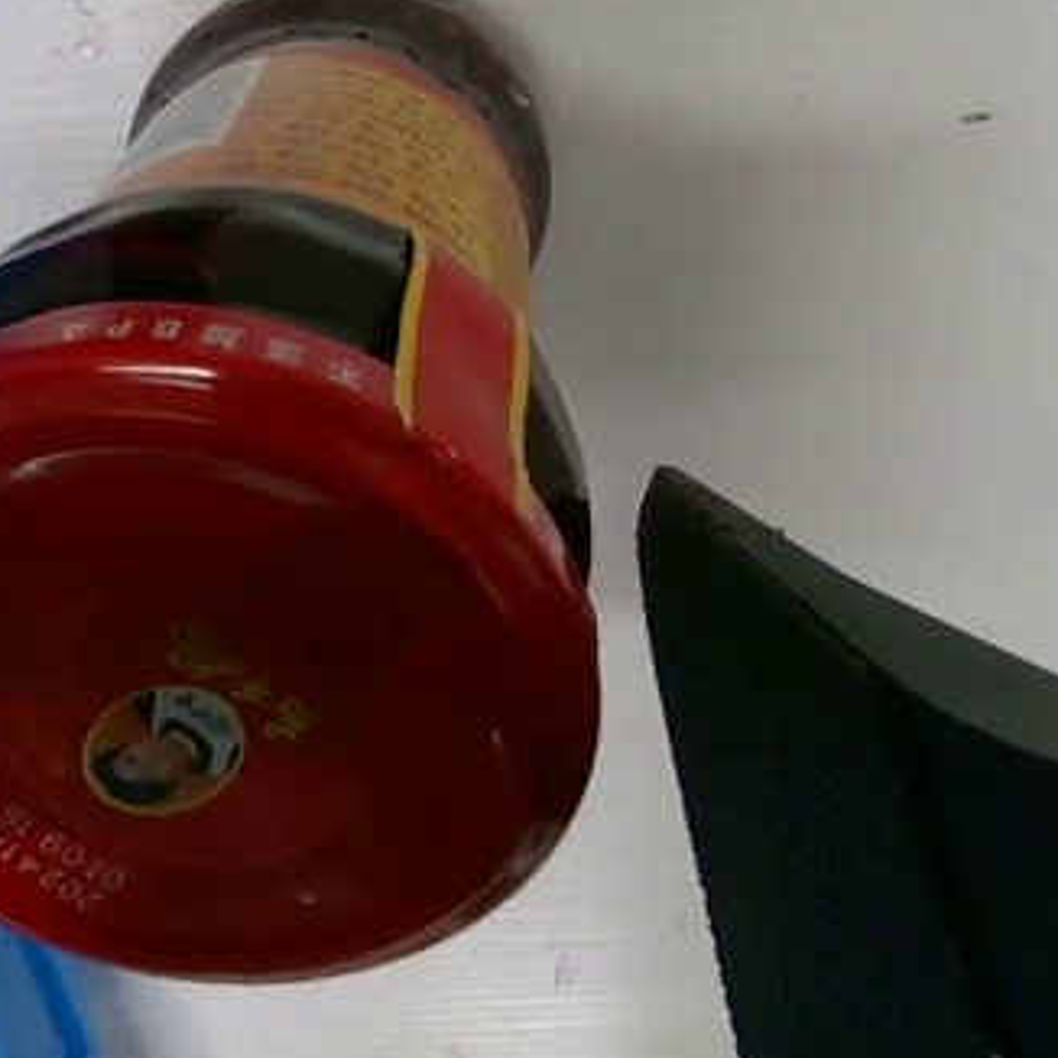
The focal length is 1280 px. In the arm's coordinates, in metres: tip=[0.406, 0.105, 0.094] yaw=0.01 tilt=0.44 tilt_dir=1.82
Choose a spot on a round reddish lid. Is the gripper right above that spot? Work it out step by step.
Round reddish lid: pixel (199, 670)
Going straight down, the gripper lands at: (294, 488)
Error right in the picture ~ 0.000 m
Error up in the picture ~ 0.016 m (measured in the arm's xy plane; from this camera angle, the point appears below the landing spot)
Picture right, in the arm's axes = (cos(yaw), sin(yaw)) = (cos(0.01), sin(0.01)) = (1.000, 0.010)
Picture up, in the arm's axes = (-sin(yaw), cos(yaw)) = (-0.010, 1.000)
Move = error right * picture right + error up * picture up = 0.000 * (1.000, 0.010) + 0.016 * (-0.010, 1.000) = (0.000, 0.016) m
New position = tip + move = (0.406, 0.105) + (0.000, 0.016) = (0.406, 0.121) m
Distance to move = sqrt(0.000**2 + 0.016**2) = 0.016 m
Lined up (within 0.02 m)? 0.016 < 0.02, so yes
